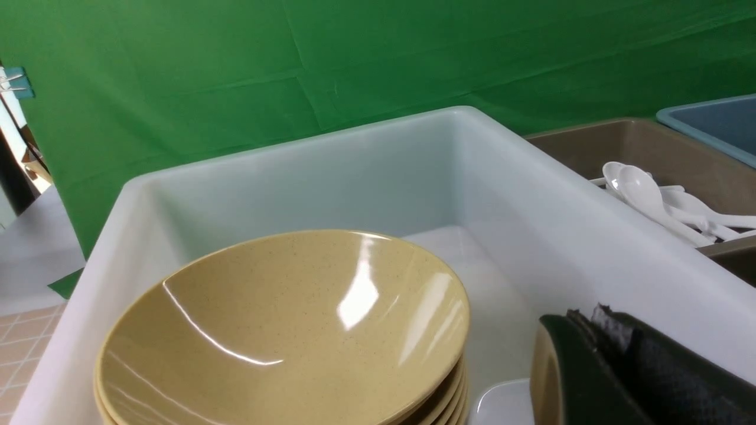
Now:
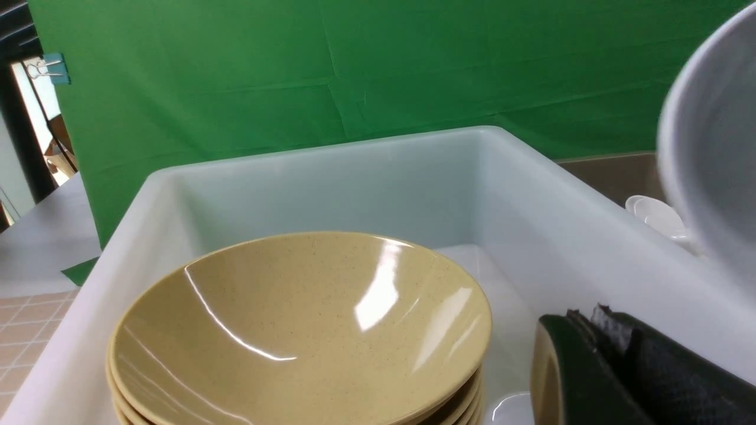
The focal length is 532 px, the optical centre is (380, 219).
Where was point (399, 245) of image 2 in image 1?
[378, 239]
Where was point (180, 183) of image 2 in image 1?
[157, 190]
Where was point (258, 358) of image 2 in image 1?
[247, 363]
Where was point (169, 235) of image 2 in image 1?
[149, 244]
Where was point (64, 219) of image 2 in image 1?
[45, 231]
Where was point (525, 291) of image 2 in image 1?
[508, 269]
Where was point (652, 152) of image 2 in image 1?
[626, 119]
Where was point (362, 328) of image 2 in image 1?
[348, 324]
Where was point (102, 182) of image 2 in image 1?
[78, 194]
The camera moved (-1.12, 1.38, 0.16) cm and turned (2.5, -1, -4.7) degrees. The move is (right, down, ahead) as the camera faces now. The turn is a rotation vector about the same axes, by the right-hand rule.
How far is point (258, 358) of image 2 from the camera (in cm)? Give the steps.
Same point in image 1: (247, 363)
Lens distortion: small
Corrected for the turn = (247, 363) rotated by (-2.5, 1, 4.7) degrees = (243, 376)
Disparity in y = 376 − 358 = 18 px
Pixels from centre = 376 − 219 = 157 px
Depth = (focal length × move down − pixels from centre × move ahead) / disparity = (532 × 1.38 − 157 × 0.16) / 18 = (734.16 − 25.12) / 18 = 709.04 / 18 = 39.4 cm
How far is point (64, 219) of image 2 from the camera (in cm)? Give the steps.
Same point in image 1: (45, 231)
Lens distortion: small
Corrected for the turn = (45, 231) rotated by (-2.5, 1, 4.7) degrees = (57, 227)
Disparity in y = 227 − 219 = 8 px, too small to triangulate
Depth by eye ≈ 89.0 cm
